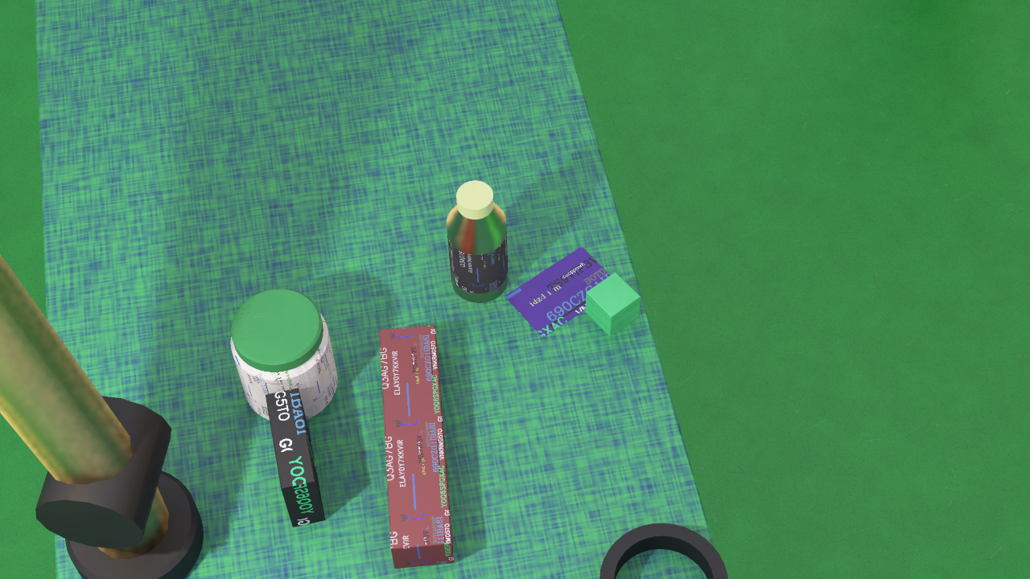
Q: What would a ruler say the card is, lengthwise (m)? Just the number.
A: 0.08
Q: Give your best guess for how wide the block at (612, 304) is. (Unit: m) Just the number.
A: 0.04
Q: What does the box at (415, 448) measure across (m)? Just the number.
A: 0.05
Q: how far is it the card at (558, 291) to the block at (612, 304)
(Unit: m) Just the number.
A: 0.07
